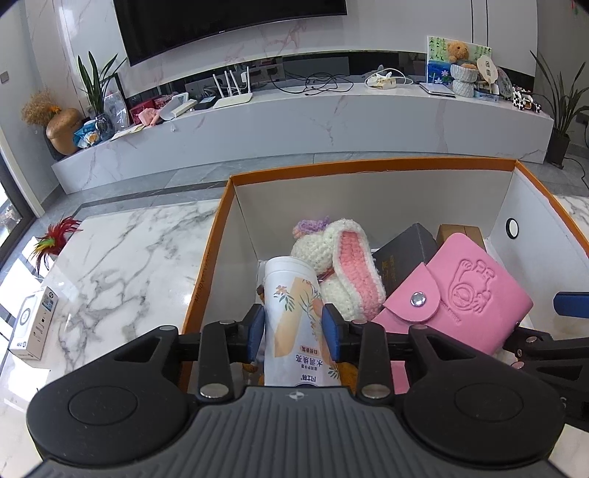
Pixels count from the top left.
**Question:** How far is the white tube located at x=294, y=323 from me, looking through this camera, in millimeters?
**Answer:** The white tube located at x=294, y=323 sits 149 mm from the camera.

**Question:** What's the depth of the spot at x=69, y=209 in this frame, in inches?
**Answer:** Relative to the camera, the spot at x=69, y=209 sits at a depth of 56.8 in.

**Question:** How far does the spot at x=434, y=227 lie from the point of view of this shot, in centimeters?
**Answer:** From the lens, the spot at x=434, y=227 is about 26.6 cm away.

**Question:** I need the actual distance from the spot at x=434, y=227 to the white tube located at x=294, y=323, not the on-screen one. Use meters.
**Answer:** The 3D distance between the spot at x=434, y=227 and the white tube located at x=294, y=323 comes to 0.199 m.

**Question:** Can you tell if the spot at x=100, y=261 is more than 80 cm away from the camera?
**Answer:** No

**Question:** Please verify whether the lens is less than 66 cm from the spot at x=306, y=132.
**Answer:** No

